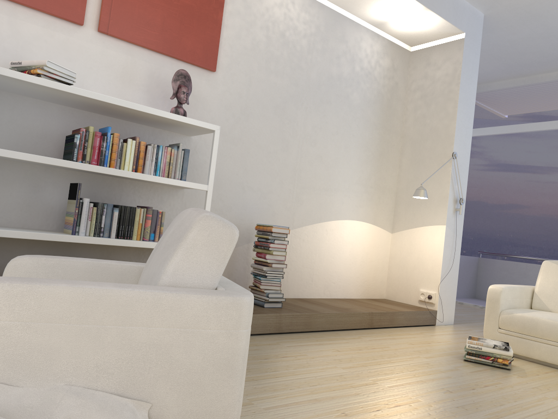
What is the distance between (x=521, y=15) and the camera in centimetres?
552

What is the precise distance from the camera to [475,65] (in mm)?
5518

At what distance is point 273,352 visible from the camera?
3.25 meters

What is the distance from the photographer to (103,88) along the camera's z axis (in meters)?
3.60

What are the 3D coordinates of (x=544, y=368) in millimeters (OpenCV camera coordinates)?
(2047, 1224, 3724)

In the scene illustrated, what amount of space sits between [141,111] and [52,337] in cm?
221

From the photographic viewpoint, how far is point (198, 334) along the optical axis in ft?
5.05

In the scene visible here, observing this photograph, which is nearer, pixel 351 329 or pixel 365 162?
pixel 351 329

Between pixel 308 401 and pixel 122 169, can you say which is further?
pixel 122 169

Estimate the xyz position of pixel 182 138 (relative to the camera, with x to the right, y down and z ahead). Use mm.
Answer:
(-805, -587, 4019)

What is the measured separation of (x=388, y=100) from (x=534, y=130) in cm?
294

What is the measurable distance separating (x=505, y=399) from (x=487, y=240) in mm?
9082

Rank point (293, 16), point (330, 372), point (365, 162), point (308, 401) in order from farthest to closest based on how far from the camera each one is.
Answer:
point (365, 162) → point (293, 16) → point (330, 372) → point (308, 401)

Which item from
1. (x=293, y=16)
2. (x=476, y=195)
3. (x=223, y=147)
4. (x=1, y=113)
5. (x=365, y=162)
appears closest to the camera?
(x=1, y=113)

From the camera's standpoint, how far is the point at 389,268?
577 centimetres

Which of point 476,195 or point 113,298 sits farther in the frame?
point 476,195

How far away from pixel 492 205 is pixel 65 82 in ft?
33.7

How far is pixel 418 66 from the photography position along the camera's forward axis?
5.80 m

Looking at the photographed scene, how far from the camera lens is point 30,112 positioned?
329cm

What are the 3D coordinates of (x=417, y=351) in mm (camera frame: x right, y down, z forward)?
(1085, 1115, 3796)

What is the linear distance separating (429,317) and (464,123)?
2.19 m

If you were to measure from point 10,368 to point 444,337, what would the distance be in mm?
3997

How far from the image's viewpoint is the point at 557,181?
36.0 feet
